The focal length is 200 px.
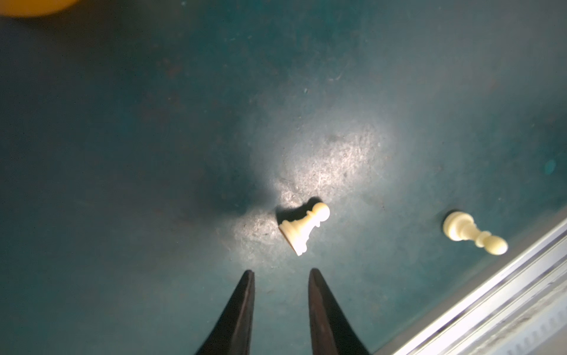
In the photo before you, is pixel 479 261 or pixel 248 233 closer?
pixel 248 233

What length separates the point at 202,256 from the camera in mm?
124

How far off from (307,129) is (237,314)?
90 mm

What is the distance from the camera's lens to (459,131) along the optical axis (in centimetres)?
13.4

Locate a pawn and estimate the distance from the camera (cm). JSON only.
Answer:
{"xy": [305, 227], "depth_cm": 12.3}

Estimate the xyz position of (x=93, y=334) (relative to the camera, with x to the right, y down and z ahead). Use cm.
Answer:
(-11.8, 9.5, 12.4)

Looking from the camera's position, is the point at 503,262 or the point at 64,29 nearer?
the point at 64,29

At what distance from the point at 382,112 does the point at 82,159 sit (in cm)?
16.6

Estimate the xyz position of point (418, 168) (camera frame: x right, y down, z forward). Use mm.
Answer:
(94, -3, 135)

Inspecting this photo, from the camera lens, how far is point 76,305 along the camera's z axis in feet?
0.387

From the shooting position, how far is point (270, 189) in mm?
121

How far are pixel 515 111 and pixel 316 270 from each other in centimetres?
17.5

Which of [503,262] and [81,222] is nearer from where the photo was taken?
[81,222]

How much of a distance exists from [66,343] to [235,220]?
12.7 cm

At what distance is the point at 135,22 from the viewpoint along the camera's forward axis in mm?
91

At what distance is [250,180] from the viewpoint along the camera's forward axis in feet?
0.385

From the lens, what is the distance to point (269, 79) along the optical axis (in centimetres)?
10.6

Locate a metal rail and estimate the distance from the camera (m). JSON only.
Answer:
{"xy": [490, 292], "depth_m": 0.181}

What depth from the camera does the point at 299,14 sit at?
0.331 feet
